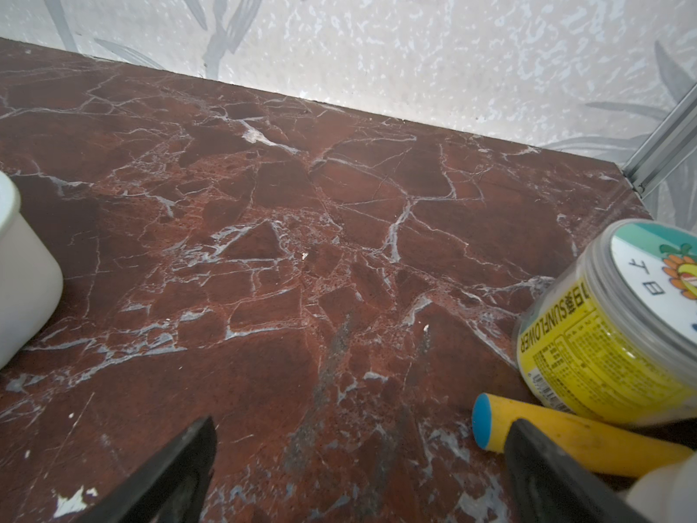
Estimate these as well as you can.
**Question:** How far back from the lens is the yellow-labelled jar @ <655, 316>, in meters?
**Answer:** 0.116

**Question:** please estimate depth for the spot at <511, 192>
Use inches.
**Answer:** 12.1

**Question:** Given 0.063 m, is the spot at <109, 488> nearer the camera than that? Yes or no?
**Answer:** No.

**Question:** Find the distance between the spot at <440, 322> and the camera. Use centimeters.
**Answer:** 20.4

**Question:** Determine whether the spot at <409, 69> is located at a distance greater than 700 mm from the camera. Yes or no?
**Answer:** No.

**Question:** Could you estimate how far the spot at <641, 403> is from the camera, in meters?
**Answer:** 0.134

